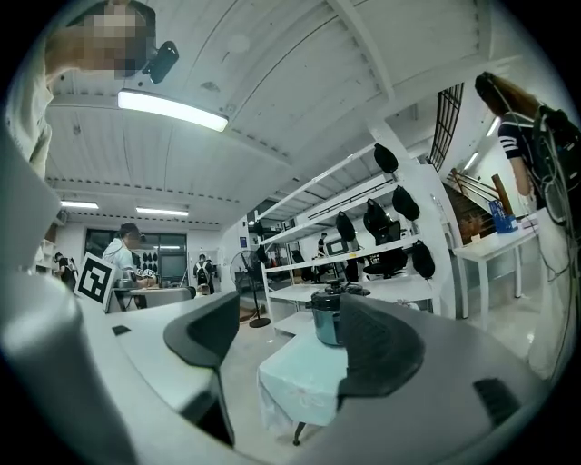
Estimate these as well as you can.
Question: Estimate the distance between the camera and the cooker at x=329, y=321.
1: 0.47 meters
2: 1.21 meters
3: 0.75 meters
4: 0.29 meters
Answer: 1

Question: Estimate, in the real 3D scene, the distance from the cooker at x=329, y=321 to pixel x=349, y=170.
1: 1.40 meters
2: 2.76 meters
Answer: 1

Question: Report the depth value at pixel x=224, y=193.
1: 5.00 meters
2: 3.10 meters
Answer: 2

Question: Going by depth from the camera, is pixel x=357, y=184 the nearer one relative to pixel x=324, y=151?
1: No
2: Yes
Answer: 2

Question: Say how much deeper pixel x=307, y=154 sits than pixel x=218, y=125.
1: 1.83 meters
2: 1.03 meters
3: 3.25 meters
Answer: 2

Question: At what distance from the camera does pixel x=175, y=264 appear?
1: 3.70 meters
2: 5.60 meters
3: 8.47 meters
4: 2.45 meters
Answer: 1

Question: how far is pixel x=324, y=151 from pixel x=357, y=184 in real life
1: 0.44 meters
2: 0.81 meters
Answer: 2

Question: Could you estimate how far pixel x=349, y=170 is from the camera?
1: 0.78 meters
2: 0.45 meters
3: 1.33 meters
4: 0.26 meters
Answer: 3

